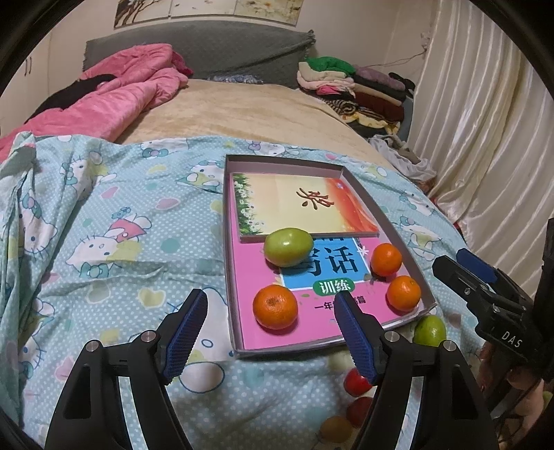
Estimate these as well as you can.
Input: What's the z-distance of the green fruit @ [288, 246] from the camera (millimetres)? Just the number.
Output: 209
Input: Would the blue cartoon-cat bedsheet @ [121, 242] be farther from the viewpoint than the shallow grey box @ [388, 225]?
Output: No
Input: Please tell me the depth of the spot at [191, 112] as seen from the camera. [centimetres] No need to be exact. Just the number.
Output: 58
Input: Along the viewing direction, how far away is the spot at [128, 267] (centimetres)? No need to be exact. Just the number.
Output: 18
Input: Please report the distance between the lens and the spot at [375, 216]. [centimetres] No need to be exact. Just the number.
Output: 31
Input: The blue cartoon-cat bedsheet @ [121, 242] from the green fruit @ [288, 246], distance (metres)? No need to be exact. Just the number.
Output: 0.18
